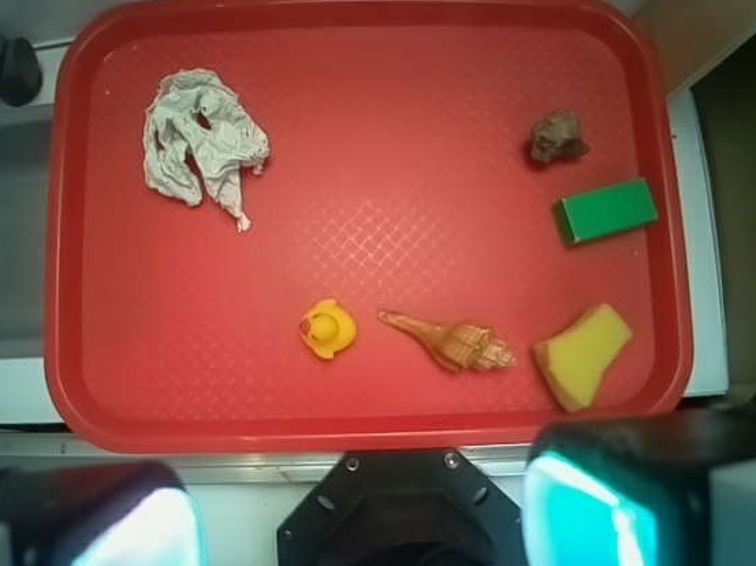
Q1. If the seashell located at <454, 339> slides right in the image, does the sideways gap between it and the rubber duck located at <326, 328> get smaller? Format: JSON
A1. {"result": "no"}

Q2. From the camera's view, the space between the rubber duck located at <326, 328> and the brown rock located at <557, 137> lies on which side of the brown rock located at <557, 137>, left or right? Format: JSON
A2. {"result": "left"}

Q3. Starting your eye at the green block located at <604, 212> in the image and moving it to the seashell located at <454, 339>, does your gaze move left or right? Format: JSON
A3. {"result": "left"}

